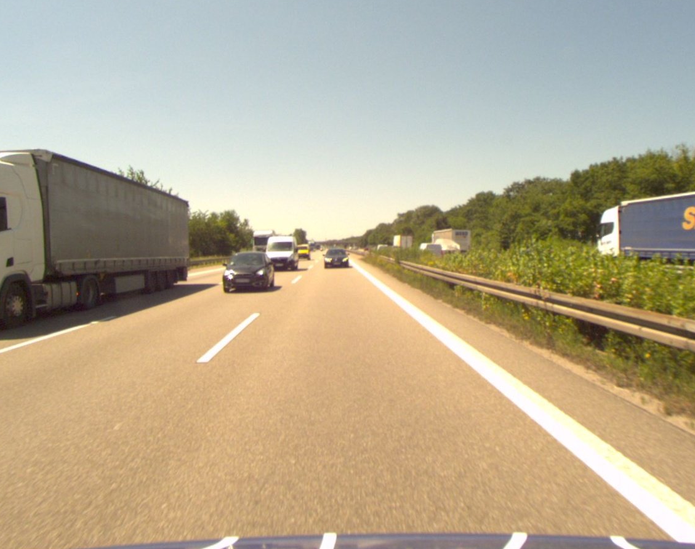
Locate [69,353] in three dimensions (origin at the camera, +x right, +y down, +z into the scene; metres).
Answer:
(-4.68, 1.32, 9.30)

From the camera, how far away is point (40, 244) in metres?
12.8

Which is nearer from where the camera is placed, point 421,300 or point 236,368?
point 236,368

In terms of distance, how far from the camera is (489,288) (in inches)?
477

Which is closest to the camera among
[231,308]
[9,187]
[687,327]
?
[687,327]

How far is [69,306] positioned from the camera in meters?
14.3

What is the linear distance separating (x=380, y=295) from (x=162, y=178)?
4022cm

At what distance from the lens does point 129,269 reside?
18.4m

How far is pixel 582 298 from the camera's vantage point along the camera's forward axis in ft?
25.1

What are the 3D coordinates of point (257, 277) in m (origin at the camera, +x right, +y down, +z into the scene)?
(-3.30, 0.10, 20.20)

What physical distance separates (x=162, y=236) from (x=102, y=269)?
20.2ft

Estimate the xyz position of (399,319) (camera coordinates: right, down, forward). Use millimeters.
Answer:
(1112, 988, 12456)

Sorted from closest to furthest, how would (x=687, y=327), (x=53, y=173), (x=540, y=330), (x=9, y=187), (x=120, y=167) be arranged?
(x=687, y=327), (x=540, y=330), (x=9, y=187), (x=53, y=173), (x=120, y=167)

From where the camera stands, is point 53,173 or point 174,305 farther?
point 174,305

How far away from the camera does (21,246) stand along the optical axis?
1205 centimetres

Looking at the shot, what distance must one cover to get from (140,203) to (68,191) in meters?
5.40

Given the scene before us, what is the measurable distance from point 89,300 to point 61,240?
8.41 ft

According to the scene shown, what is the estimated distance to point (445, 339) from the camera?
32.4 ft

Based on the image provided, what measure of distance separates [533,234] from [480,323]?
215 feet

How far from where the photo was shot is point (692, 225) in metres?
24.6

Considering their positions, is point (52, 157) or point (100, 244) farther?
point (100, 244)

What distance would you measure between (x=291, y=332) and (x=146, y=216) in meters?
11.6

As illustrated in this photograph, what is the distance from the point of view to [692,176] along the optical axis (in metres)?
65.8
